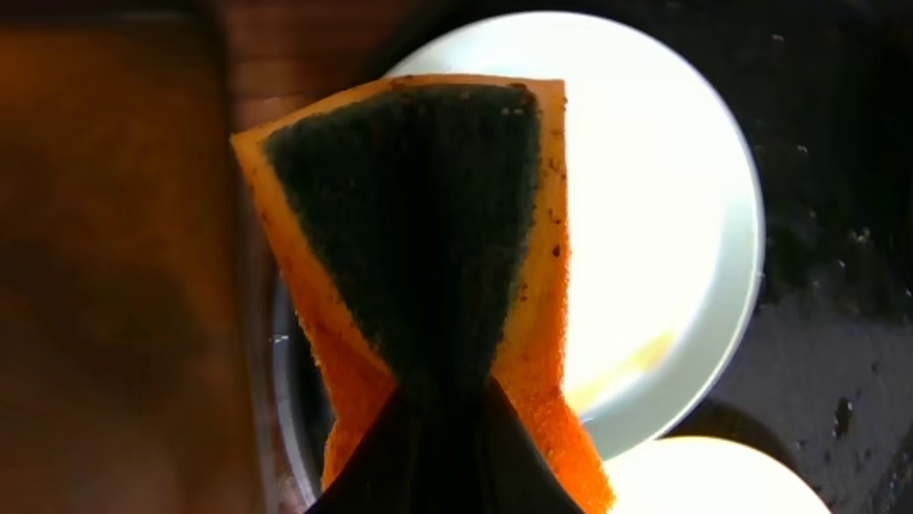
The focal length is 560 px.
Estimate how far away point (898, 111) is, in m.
0.258
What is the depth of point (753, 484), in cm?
25.8
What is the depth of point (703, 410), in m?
0.259
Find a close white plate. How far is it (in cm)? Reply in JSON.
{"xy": [664, 190], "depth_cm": 23.8}
